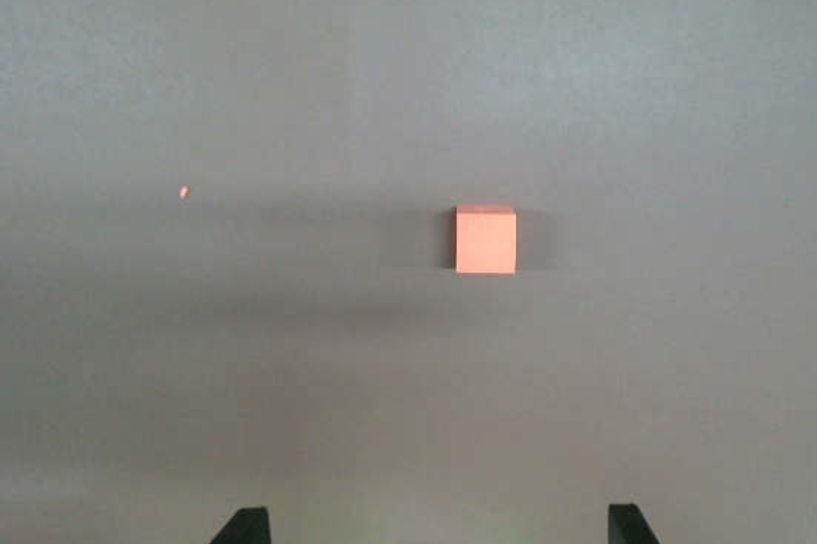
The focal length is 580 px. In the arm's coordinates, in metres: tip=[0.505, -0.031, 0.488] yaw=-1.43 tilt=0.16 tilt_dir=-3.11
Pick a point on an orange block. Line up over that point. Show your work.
Orange block: pixel (485, 237)
Going straight down, the gripper lands at: (470, 246)
Gap right in the image ~ 0.015 m
Gap up in the image ~ 0.009 m
Image right, in the arm's axes = (cos(yaw), sin(yaw)) = (cos(-1.43), sin(-1.43)) = (0.140, -0.990)
Image up, in the arm's axes = (-sin(yaw), cos(yaw)) = (0.990, 0.140)
Move = gap right * image right + gap up * image up = 0.015 * (0.140, -0.990) + 0.009 * (0.990, 0.140) = (0.011, -0.014) m
Goal = tip + move = (0.505, -0.031) + (0.011, -0.014) = (0.516, -0.045) m
Length of the move = sqrt(0.011**2 + (-0.014)**2) = 0.018 m
Already lined up (within 0.02 m)? 0.018 < 0.02, so yes
